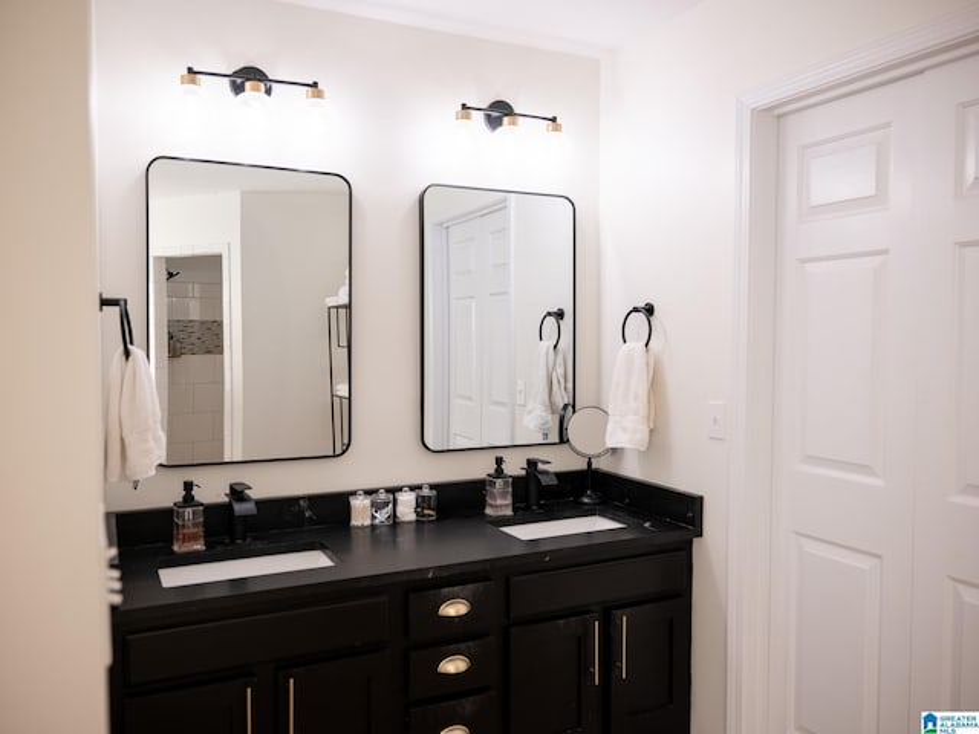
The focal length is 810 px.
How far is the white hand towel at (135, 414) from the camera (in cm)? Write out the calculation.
Edge pixels: (135, 346), (135, 482)
True size ≈ 35.2 cm
Size in pixels = 482 − 346 = 136 px
Distance = focal length × true size / size in pixels = 810 × 35.2 / 136 = 209.6 cm
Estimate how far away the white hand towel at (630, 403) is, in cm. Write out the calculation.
Edge pixels: (635, 341), (627, 449)
True size ≈ 37.1 cm
Size in pixels = √((635 − 627)² + (449 − 341)²) = 108 px
Distance = focal length × true size / size in pixels = 810 × 37.1 / 108 = 278.2 cm
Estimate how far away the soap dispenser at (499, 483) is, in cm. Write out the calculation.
Edge pixels: (499, 455), (499, 518)
True size ≈ 21.5 cm
Size in pixels = 518 − 455 = 63 px
Distance = focal length × true size / size in pixels = 810 × 21.5 / 63 = 276.4 cm
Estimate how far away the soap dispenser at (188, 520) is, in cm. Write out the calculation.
Edge pixels: (188, 479), (188, 552)
True size ≈ 21.0 cm
Size in pixels = 552 − 479 = 73 px
Distance = focal length × true size / size in pixels = 810 × 21.0 / 73 = 233.0 cm
